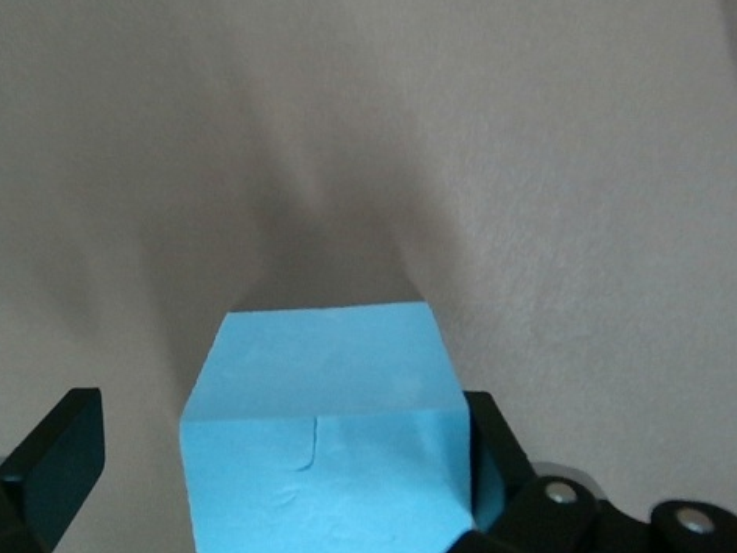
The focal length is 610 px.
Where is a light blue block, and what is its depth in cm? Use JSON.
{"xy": [325, 417], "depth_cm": 12.4}
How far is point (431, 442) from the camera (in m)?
0.125
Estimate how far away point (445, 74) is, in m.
0.164
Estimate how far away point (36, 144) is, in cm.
17.2
